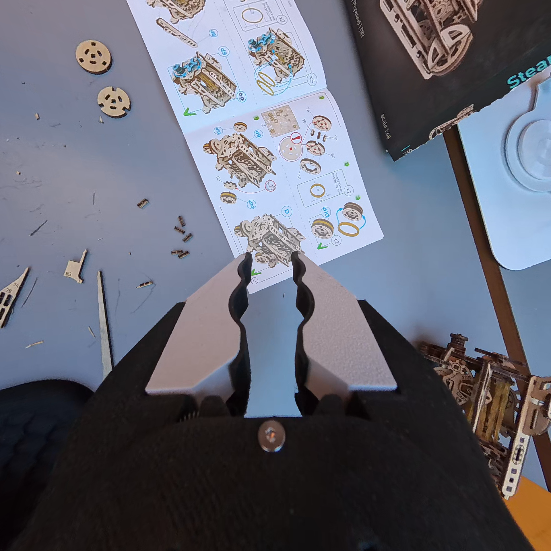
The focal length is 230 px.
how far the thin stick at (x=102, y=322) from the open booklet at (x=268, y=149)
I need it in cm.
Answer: They're about 20.4 centimetres apart.
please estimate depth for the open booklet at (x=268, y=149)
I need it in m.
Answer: 0.208 metres.
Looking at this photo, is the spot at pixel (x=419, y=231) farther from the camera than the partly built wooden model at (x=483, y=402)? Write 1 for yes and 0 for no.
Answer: 1
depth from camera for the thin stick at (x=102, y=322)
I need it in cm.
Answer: It's 18.9 centimetres away.
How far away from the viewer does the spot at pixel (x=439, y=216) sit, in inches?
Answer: Roughly 9.3 inches from the viewpoint.
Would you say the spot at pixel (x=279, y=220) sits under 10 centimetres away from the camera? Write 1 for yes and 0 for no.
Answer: 0
